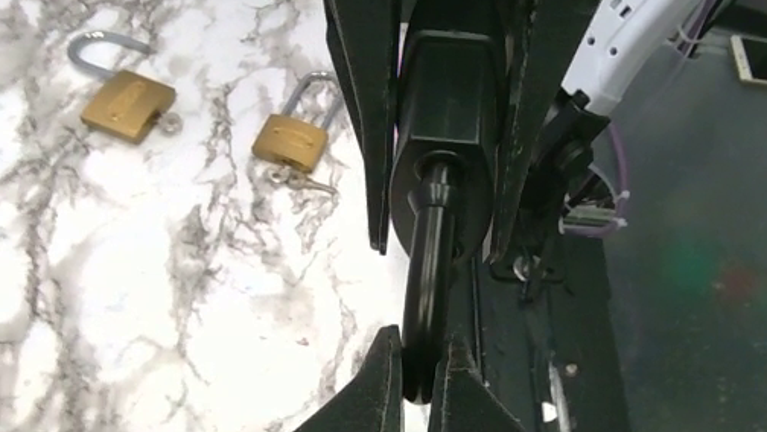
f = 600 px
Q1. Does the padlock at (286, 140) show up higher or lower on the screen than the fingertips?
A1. higher

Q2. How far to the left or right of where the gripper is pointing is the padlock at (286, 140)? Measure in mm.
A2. 143 mm left

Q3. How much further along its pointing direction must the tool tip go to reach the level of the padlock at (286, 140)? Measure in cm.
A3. 35.5 cm

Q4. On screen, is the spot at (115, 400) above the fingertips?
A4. no

